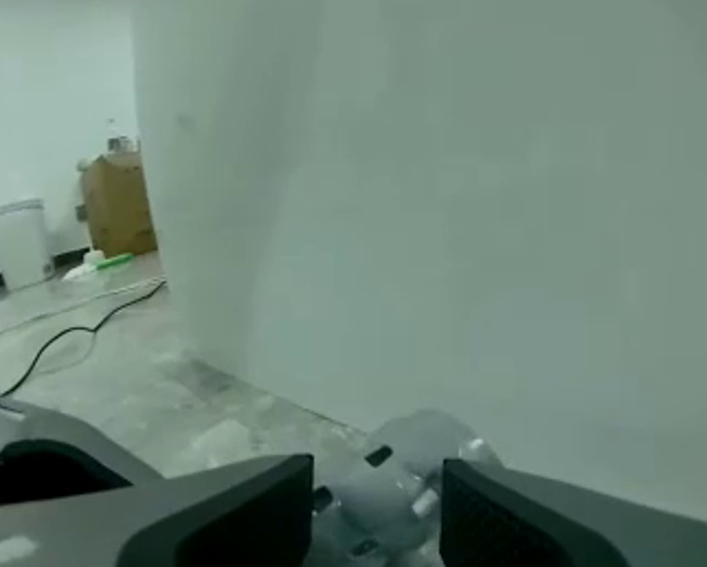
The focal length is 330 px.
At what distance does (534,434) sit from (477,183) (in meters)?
0.182

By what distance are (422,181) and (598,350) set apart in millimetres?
157

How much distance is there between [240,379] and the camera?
17.73 inches

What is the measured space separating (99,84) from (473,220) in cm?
312.0

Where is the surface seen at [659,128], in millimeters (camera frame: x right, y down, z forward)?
(156, -83, 123)

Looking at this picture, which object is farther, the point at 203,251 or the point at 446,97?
the point at 203,251

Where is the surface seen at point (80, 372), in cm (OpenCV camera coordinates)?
(-51.3, 15.9, 52.1)

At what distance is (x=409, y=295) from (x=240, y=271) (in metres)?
0.213

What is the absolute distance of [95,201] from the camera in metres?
1.885

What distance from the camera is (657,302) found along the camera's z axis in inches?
5.70

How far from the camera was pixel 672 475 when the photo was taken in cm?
14.7

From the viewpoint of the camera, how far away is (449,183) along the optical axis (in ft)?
0.671

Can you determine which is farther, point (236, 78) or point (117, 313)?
point (117, 313)

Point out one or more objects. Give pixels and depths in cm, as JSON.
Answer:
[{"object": "tub wall", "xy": [615, 139], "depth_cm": 13.9}]

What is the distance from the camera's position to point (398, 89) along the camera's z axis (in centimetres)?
20.4

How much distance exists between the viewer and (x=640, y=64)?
0.119 m

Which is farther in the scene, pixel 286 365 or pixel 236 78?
pixel 286 365

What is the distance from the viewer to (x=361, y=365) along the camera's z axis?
29.7 cm
